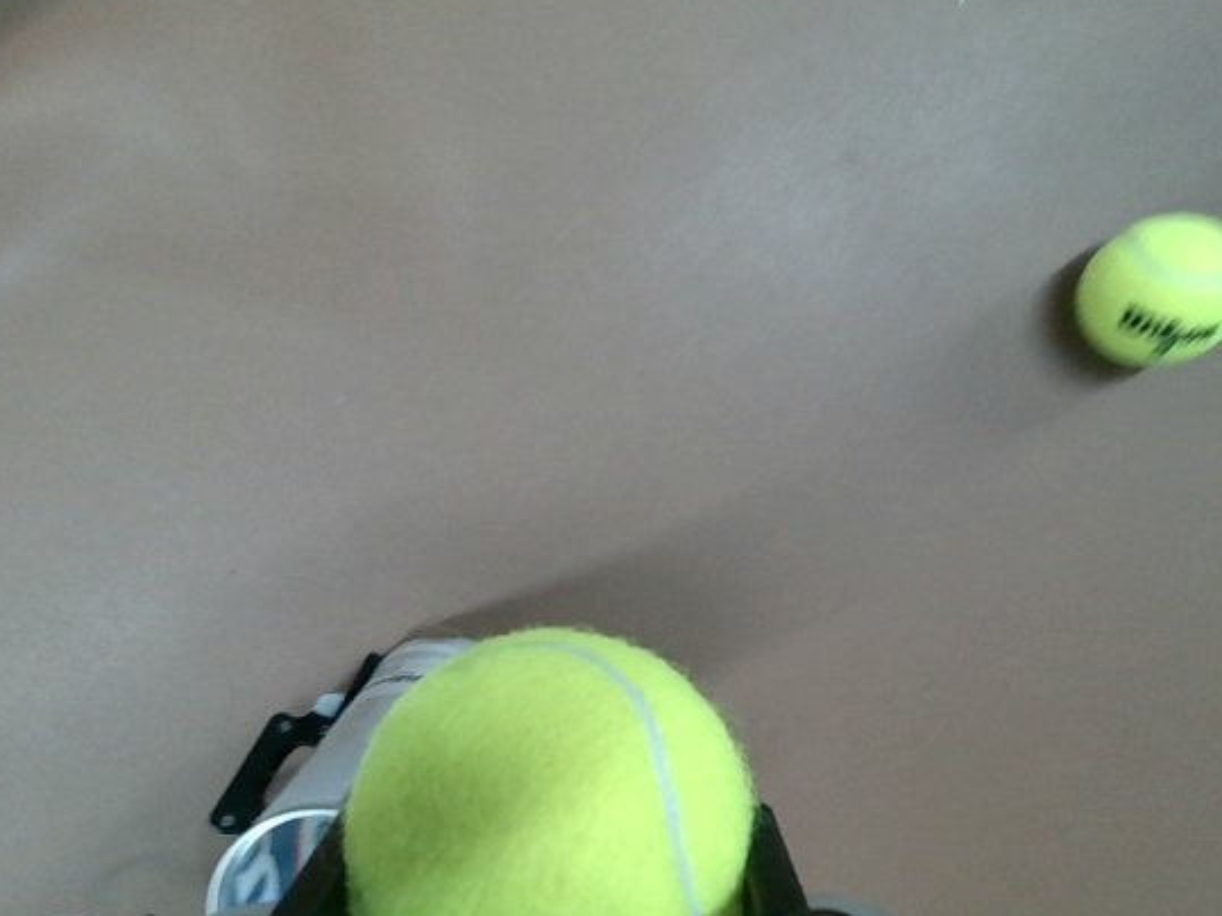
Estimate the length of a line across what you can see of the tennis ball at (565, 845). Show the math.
Physical size ≈ 5.9 cm
Endpoints: (345, 845), (747, 845)
Apparent size = 747 - 345 = 402 px
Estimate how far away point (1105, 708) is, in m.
0.476
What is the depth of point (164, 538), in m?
0.460
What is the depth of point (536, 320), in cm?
44.5
